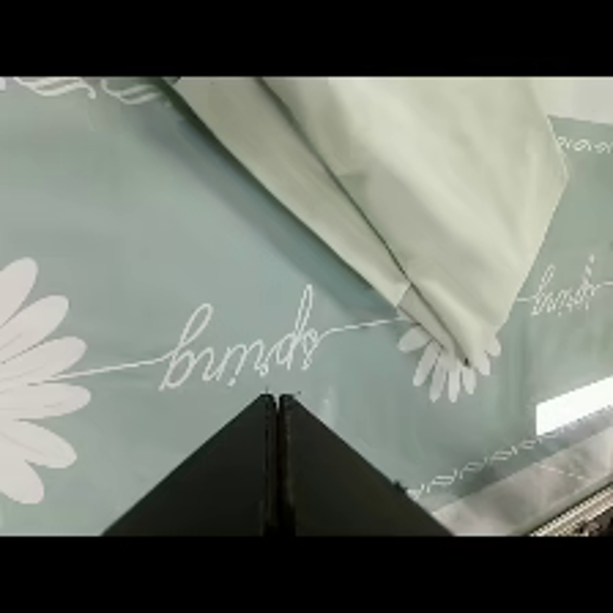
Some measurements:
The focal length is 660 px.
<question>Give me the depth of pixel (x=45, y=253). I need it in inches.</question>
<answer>Approximately 10.1 in</answer>
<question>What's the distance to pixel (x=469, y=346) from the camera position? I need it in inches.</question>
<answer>Approximately 17.4 in</answer>
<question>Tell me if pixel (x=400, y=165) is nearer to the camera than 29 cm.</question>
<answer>No</answer>
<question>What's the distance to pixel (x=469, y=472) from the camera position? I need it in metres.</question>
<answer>Approximately 0.452 m</answer>
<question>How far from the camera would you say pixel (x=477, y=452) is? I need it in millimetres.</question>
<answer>Approximately 457 mm</answer>
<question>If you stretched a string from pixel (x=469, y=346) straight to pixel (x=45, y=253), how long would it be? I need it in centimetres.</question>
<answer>Approximately 28.9 cm</answer>
